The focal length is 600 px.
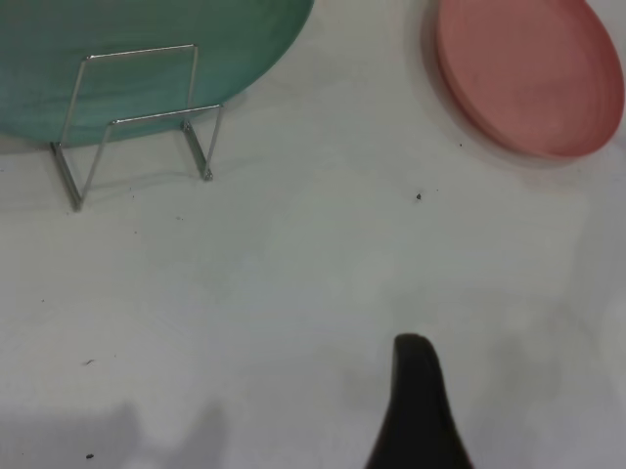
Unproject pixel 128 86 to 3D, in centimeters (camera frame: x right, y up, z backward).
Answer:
(-11.8, 9.6, -37.4)

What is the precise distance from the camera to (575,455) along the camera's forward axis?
453 mm

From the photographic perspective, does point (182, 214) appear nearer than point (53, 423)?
No

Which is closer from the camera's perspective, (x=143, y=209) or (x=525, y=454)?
(x=143, y=209)

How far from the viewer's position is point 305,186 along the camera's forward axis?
1.442 ft

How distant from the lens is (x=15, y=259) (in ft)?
1.163

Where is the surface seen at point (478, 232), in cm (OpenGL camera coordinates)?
(12.8, 0.8, -48.4)

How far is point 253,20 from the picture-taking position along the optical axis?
1.202 ft

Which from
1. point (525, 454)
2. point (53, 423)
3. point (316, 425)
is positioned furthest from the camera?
point (525, 454)

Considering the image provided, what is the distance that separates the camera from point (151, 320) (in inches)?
14.62

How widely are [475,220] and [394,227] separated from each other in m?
0.076

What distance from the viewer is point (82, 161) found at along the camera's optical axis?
1.262 ft

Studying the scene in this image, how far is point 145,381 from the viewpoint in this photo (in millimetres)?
360

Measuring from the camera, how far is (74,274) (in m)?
0.364

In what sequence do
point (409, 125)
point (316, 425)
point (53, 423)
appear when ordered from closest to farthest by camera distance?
point (53, 423) < point (316, 425) < point (409, 125)

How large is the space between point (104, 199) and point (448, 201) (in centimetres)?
26.0

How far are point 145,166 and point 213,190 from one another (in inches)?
1.85

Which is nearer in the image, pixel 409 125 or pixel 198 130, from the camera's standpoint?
pixel 198 130

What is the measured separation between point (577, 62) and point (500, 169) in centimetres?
15.1

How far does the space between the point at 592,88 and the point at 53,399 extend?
0.514 m

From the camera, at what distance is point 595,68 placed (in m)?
0.569

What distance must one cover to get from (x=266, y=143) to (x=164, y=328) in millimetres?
153

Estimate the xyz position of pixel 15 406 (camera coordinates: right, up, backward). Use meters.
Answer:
(-0.167, -0.091, -0.332)
